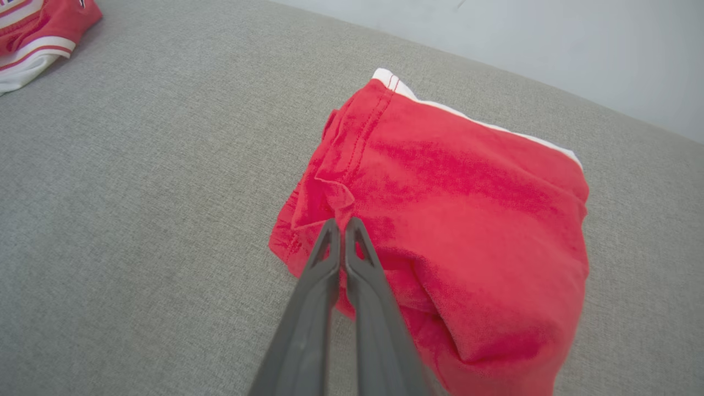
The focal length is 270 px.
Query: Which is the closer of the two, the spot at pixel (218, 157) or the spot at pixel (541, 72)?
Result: The spot at pixel (218, 157) is closest.
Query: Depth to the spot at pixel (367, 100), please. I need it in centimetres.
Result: Somewhere near 16.0 centimetres.
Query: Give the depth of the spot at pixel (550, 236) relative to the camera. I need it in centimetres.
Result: Approximately 12.9 centimetres.
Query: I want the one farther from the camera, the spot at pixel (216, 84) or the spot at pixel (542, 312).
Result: I think the spot at pixel (216, 84).
